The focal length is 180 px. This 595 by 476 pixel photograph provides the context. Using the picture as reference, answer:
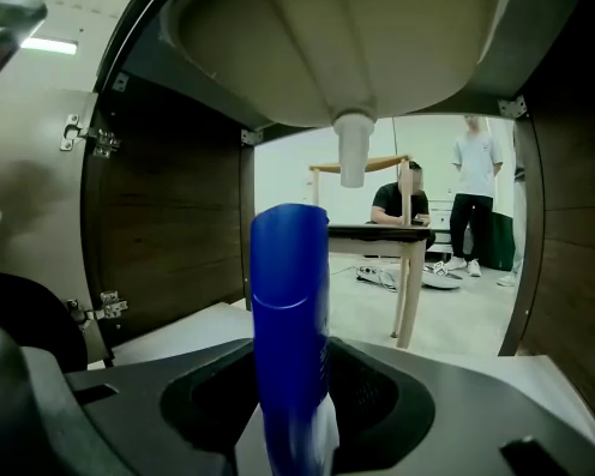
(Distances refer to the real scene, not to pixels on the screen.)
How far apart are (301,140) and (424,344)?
11.107 ft

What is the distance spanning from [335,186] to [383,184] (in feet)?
2.427

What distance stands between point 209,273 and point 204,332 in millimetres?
157

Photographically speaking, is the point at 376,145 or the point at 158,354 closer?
the point at 158,354

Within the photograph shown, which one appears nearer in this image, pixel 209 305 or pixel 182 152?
pixel 182 152

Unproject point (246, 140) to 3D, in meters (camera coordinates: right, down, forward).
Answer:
(-0.152, -0.294, 0.504)

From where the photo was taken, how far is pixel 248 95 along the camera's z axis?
23.5cm

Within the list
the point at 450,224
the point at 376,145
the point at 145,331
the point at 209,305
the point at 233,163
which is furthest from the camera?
the point at 376,145

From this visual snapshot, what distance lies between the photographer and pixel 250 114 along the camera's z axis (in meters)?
0.434

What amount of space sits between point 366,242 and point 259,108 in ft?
0.978

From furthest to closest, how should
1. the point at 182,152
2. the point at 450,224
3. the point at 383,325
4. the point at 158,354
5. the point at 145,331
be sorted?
the point at 450,224 → the point at 383,325 → the point at 182,152 → the point at 145,331 → the point at 158,354

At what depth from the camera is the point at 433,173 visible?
2.091 m

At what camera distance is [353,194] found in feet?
8.810

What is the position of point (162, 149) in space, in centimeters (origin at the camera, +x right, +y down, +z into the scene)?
(-27.5, -18.7, 30.5)

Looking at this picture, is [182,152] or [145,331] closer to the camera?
[145,331]

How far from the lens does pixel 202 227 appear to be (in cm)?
40.3

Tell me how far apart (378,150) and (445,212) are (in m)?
1.347

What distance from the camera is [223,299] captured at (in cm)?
45.1

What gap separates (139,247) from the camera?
10.74 inches

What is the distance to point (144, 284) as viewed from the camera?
0.276 metres

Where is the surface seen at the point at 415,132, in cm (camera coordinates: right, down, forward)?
(168.9, -155.5, 216.3)

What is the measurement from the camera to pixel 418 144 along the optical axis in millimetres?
2163

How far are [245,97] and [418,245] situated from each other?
0.370 meters
